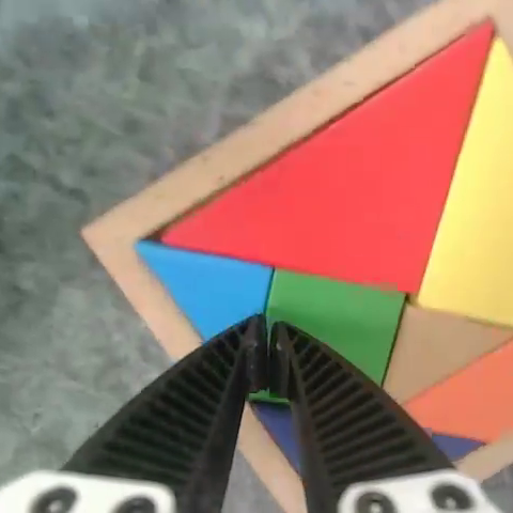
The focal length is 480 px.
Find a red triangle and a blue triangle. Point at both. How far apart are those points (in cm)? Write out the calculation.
Red triangle: at (345, 207), depth ≈ 12.2 cm
Blue triangle: at (217, 291), depth ≈ 12.2 cm
Difference across the image ≈ 3.9 cm
Depth difference = 12.2 − 12.2 = 0.0 cm
Total distance = √(difference across the image² + depth difference²) = √(3.9² + 0.0²) = 3.9 cm
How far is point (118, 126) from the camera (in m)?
0.118
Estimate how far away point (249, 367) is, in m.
0.110
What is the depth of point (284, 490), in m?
0.136
